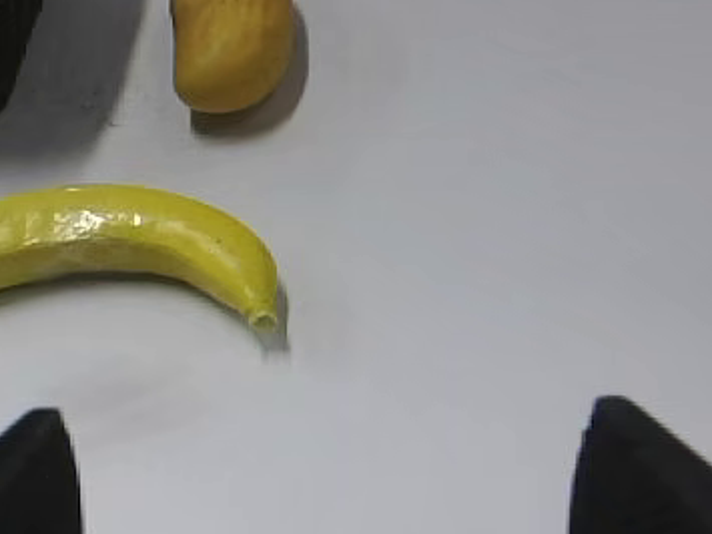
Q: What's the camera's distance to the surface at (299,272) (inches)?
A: 17in
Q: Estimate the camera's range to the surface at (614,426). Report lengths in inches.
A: 4in
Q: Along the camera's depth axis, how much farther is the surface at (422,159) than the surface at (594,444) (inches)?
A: 14in
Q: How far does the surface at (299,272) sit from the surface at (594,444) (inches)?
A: 12in
